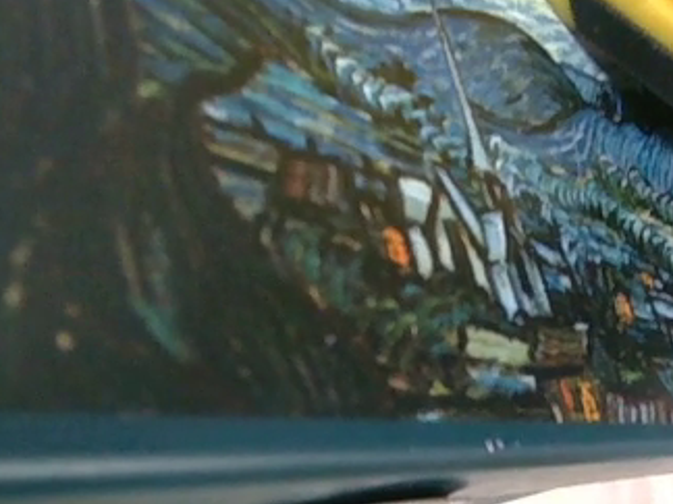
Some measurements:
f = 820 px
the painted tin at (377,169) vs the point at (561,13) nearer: painted tin at (377,169)
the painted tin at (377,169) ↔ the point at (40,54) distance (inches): 1
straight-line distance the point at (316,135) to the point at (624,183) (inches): 2
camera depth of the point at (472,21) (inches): 3
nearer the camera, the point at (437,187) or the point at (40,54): point at (40,54)
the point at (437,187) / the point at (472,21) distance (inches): 1
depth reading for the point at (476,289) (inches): 3
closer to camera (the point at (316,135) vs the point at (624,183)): point at (316,135)
